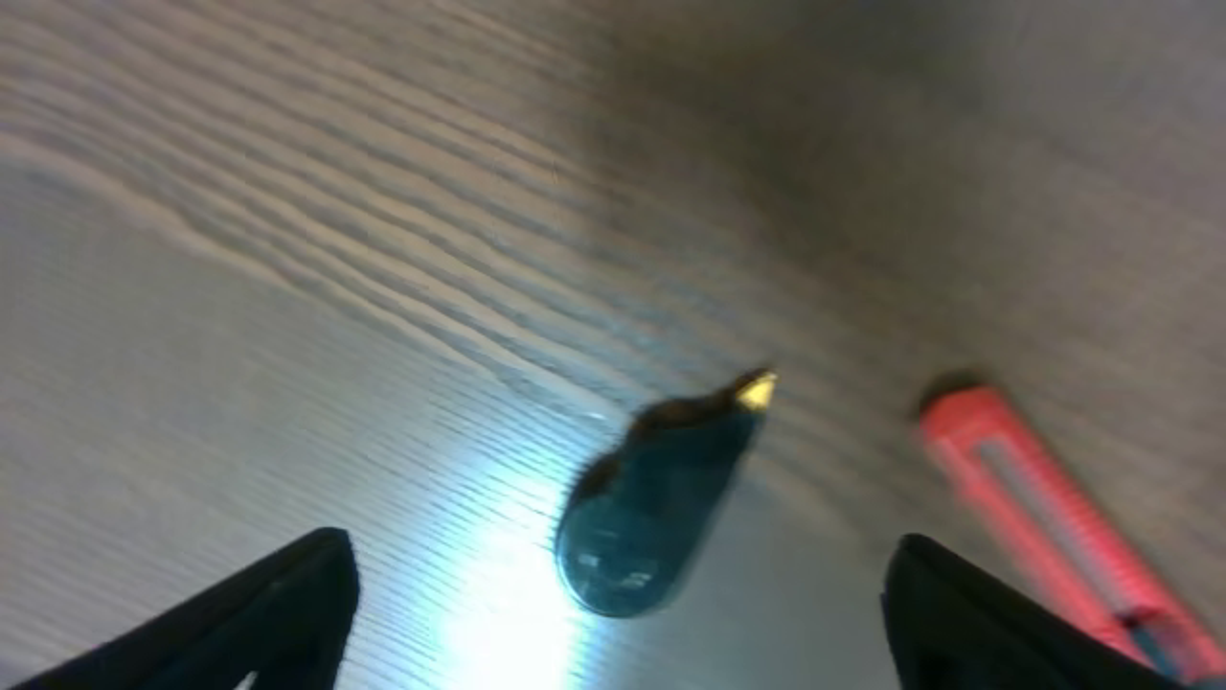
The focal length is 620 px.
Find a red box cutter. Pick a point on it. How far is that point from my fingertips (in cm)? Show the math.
Where the fingertips would meet: pixel (612, 567), depth: about 9.5 cm
Red box cutter: pixel (1100, 587), depth: about 20.4 cm
Forward = object depth - fingertip depth = 20.4 - 9.5 = 10.9 cm
Right of the fingertips: about 16.1 cm
Down from the fingertips: about 4.6 cm
Total distance = sqrt(forward^2 + right^2 + down^2) = sqrt(10.9^2 + 16.1^2 + 4.6^2) = 20.0 cm
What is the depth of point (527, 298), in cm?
21.4
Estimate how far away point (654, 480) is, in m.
0.203
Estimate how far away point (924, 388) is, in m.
0.208
